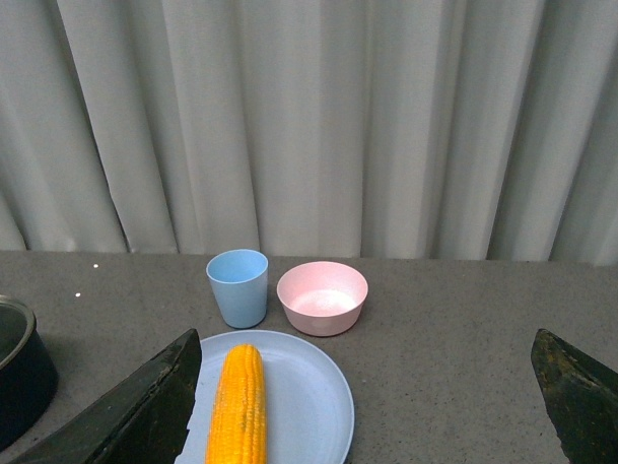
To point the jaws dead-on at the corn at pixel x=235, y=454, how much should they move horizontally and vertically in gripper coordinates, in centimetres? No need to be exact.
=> It's 8 cm to the left and 23 cm down in the gripper's frame.
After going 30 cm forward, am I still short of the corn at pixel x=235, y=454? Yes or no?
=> no
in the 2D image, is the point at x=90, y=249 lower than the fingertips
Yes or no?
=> No.
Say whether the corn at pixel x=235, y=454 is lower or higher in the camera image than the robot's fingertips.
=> The corn at pixel x=235, y=454 is lower in the camera image.
